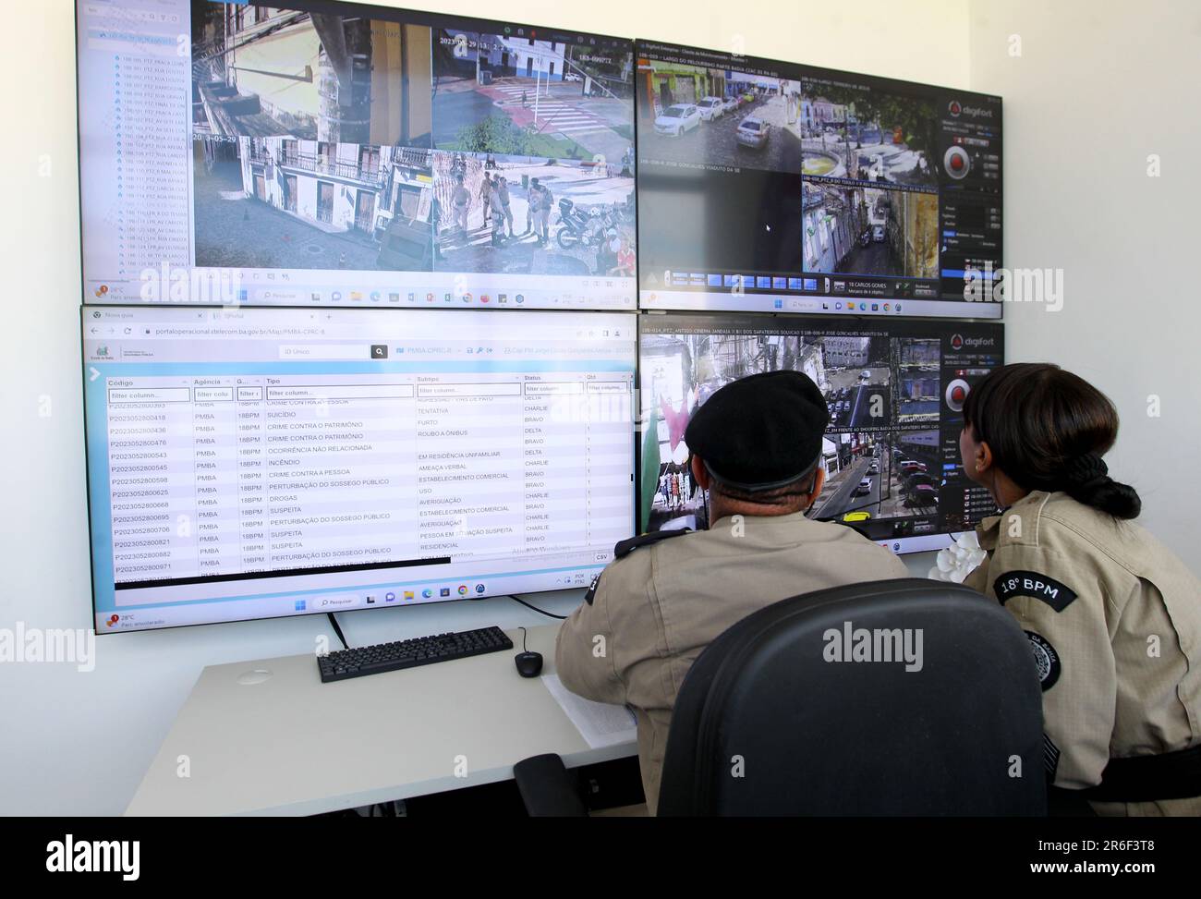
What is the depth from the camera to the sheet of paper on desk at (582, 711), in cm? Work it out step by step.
Edge pixels: (540, 679), (636, 726)
Actual span across the view ≈ 20.3 cm
Span in the image = √((636 − 540)² + (726 − 679)²) = 107 px
Focal length ≈ 700 px
Distance = focal length × actual span / span in the image = 700 × 20.3 / 107 = 132.8 cm
